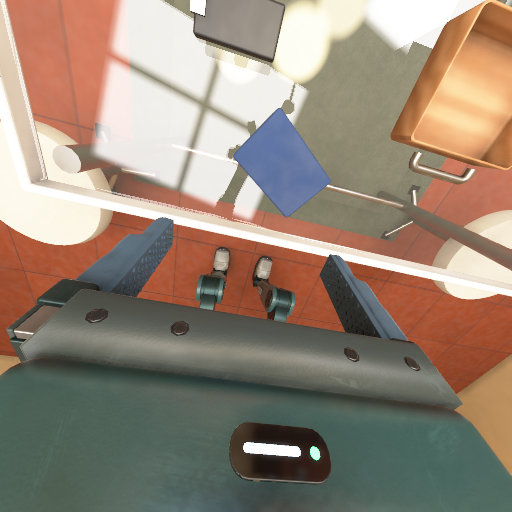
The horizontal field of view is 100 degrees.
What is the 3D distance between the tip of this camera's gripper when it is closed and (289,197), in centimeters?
21.4

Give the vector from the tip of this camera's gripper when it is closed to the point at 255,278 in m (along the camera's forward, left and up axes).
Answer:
(1.097, 0.000, -0.138)

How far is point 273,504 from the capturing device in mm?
33

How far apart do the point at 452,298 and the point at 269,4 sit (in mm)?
1937

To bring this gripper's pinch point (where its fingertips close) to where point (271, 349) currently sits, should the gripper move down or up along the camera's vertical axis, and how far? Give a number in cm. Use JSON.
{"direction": "down", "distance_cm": 3.1}

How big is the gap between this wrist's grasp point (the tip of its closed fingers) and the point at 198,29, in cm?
28.3

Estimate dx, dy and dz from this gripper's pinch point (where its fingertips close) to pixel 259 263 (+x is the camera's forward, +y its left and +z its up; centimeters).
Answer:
(110.8, -2.3, -4.9)

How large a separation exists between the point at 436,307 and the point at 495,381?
1181mm

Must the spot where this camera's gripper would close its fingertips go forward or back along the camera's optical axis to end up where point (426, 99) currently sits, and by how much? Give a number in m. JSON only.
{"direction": "forward", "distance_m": 0.106}

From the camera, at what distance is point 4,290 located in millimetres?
1384

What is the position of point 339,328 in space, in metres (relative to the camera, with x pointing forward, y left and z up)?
(1.625, -0.640, -0.556)

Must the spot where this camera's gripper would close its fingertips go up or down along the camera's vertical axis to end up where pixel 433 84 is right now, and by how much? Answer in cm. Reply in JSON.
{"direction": "up", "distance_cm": 20.0}

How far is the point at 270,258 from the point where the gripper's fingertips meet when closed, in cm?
112.6

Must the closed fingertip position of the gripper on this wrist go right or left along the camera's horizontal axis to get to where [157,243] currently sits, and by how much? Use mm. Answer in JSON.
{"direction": "left", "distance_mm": 51}

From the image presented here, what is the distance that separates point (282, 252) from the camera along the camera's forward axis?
127.3 cm

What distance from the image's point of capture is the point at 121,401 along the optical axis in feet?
0.130

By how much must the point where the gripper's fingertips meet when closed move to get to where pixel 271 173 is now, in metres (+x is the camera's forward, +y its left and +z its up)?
(0.167, -0.026, 0.120)

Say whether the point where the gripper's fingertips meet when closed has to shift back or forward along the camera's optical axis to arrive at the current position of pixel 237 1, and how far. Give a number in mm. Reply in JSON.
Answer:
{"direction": "forward", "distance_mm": 84}

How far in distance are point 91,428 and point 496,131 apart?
0.519 m

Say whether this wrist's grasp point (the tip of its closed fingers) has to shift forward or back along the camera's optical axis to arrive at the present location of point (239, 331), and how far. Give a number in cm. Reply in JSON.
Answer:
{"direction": "back", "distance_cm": 9.2}
